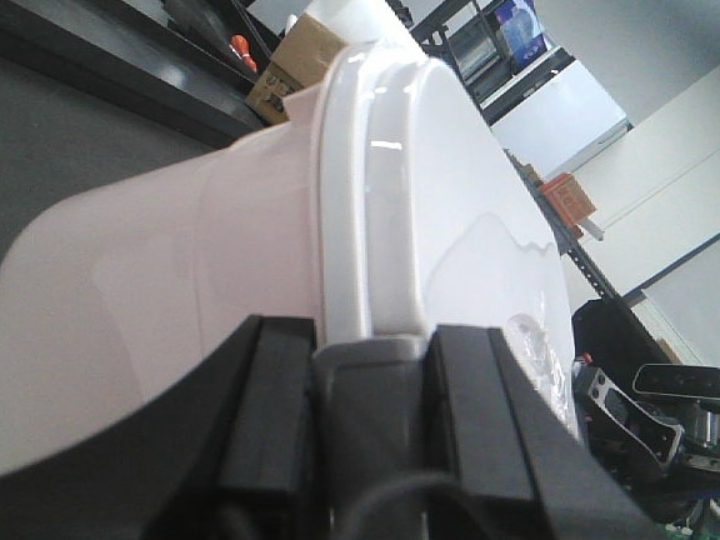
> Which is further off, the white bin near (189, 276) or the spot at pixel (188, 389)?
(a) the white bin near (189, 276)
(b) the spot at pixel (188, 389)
(a)
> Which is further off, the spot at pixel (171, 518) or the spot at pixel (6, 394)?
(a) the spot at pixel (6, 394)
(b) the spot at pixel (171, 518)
(a)
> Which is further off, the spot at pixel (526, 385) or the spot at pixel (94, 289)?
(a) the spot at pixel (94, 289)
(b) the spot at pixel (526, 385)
(a)
